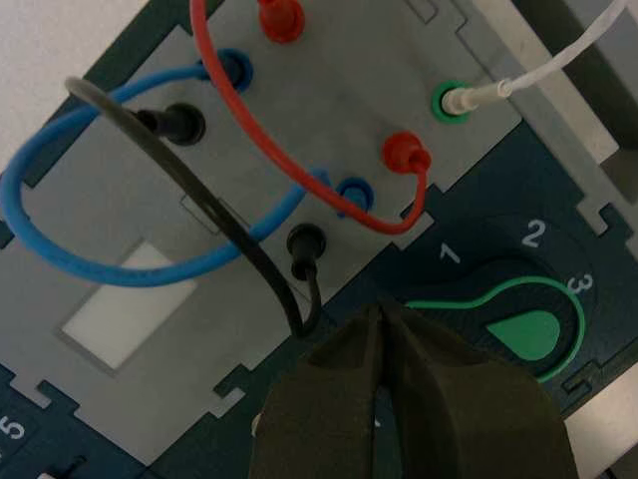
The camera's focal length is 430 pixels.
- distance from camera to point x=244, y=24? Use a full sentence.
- Seen from the camera, point x=244, y=24 lies at a depth of 5.4 inches.
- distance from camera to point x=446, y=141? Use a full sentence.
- Seen from the camera, point x=446, y=141 lies at a depth of 5.7 inches.
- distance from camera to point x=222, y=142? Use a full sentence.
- Seen from the camera, point x=222, y=142 lies at a depth of 5.8 inches.
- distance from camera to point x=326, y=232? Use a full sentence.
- Seen from the camera, point x=326, y=232 lies at a depth of 6.1 inches.
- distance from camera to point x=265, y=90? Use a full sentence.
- Seen from the camera, point x=265, y=90 lies at a depth of 5.6 inches.
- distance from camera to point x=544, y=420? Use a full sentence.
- Seen from the camera, point x=544, y=420 lies at a depth of 2.7 inches.
